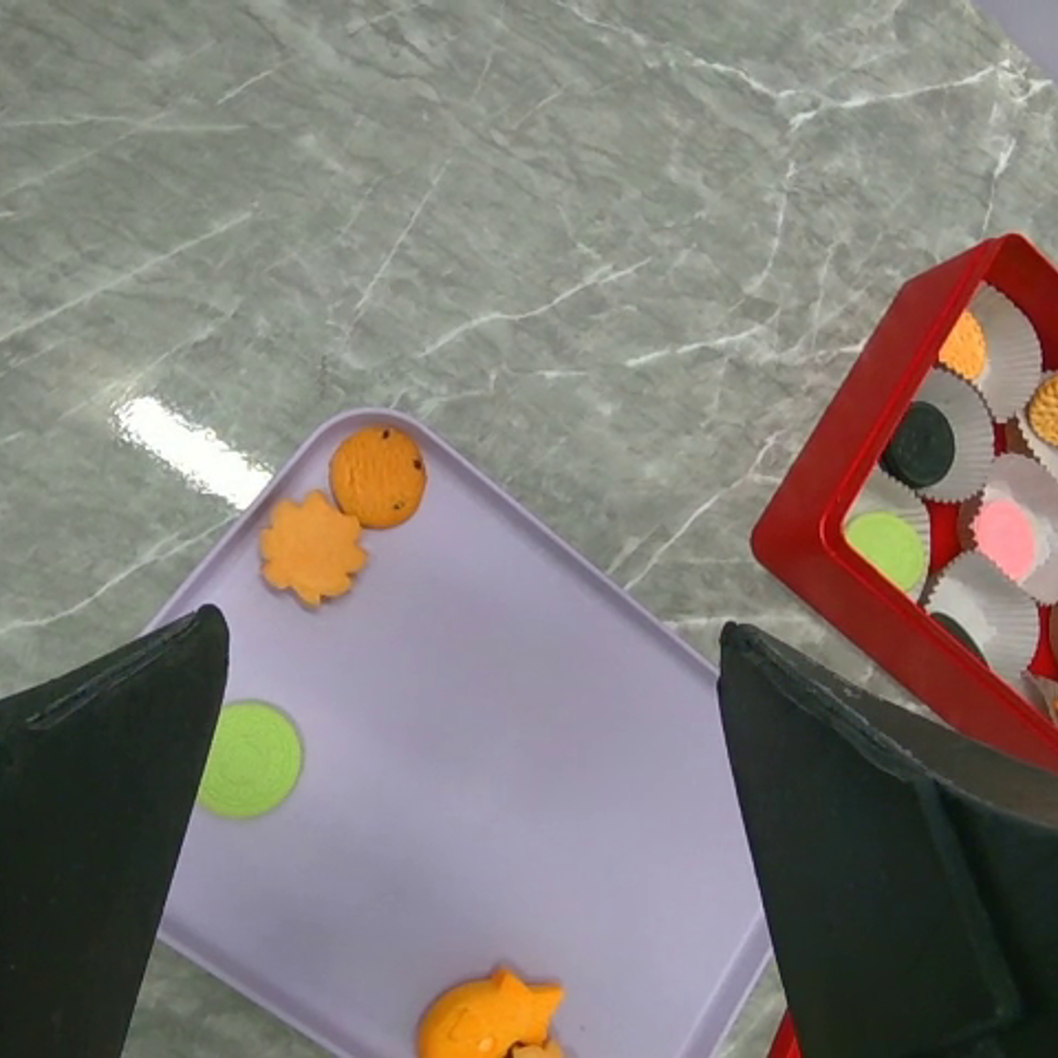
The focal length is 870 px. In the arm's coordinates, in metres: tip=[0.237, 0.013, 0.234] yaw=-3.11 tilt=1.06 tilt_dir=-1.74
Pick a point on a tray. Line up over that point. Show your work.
Tray: pixel (514, 799)
Going straight down, the gripper lands at: (312, 650)
Offset right in the image ≈ 0.089 m
Offset up in the image ≈ -0.063 m
Image right, in the arm's axes = (cos(yaw), sin(yaw)) = (cos(-3.11), sin(-3.11)) = (-1.000, -0.032)
Image up, in the arm's axes = (-sin(yaw), cos(yaw)) = (0.032, -1.000)
Move = offset right * image right + offset up * image up = 0.089 * (-1.000, -0.032) + (-0.063) * (0.032, -1.000) = (-0.091, 0.060) m
Target = tip + move = (0.237, 0.013) + (-0.091, 0.060) = (0.146, 0.073) m
Distance to move = sqrt((-0.091)^2 + 0.060^2) = 0.109 m
Lined up to begin with (within 0.02 m)? 0.109 >= 0.02, so no
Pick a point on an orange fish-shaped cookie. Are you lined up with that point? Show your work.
Orange fish-shaped cookie: pixel (479, 1019)
Going straight down, the gripper lands at: (312, 650)
Offset right in the image ≈ 0.070 m
Offset up in the image ≈ -0.147 m
Image right, in the arm's axes = (cos(yaw), sin(yaw)) = (cos(-3.11), sin(-3.11)) = (-1.000, -0.032)
Image up, in the arm's axes = (-sin(yaw), cos(yaw)) = (0.032, -1.000)
Move = offset right * image right + offset up * image up = 0.070 * (-1.000, -0.032) + (-0.147) * (0.032, -1.000) = (-0.075, 0.145) m
Target = tip + move = (0.237, 0.013) + (-0.075, 0.145) = (0.162, 0.158) m
Distance to move = sqrt((-0.075)^2 + 0.145^2) = 0.163 m
Lined up (within 0.02 m)? 0.163 >= 0.02, so no
